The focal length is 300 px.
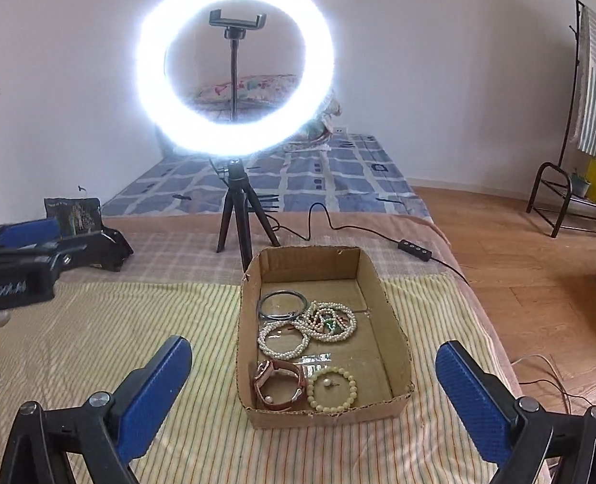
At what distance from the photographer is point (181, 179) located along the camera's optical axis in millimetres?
949

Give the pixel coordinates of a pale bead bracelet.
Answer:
(332, 388)

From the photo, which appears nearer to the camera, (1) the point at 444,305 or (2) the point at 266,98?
(1) the point at 444,305

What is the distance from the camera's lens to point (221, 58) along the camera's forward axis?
1.386 meters

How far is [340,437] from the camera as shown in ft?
0.837

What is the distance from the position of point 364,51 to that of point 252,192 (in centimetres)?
138.7

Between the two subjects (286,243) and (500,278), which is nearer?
(286,243)

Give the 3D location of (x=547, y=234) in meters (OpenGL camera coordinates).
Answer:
(1.455, 0.063, -1.265)

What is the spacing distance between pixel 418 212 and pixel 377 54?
1.154m

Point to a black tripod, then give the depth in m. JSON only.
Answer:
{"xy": [238, 217], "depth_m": 0.456}

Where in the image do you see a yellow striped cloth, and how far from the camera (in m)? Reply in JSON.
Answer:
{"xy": [164, 316], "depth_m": 0.404}

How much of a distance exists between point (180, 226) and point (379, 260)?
1.444ft

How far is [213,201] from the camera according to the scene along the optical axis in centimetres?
77.8

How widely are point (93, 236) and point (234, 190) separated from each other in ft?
1.020

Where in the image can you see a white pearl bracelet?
[284, 340]

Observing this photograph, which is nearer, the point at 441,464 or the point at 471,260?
the point at 441,464

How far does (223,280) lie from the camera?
1.587 ft

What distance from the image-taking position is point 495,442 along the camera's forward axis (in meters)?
0.052

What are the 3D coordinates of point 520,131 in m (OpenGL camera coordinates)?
(1.446, 0.749, -1.422)

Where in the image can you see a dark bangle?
[282,305]

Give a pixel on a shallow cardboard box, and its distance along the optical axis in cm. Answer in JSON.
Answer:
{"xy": [396, 336], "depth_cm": 30.6}

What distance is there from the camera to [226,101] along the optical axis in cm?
107.3

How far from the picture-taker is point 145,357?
1.100ft
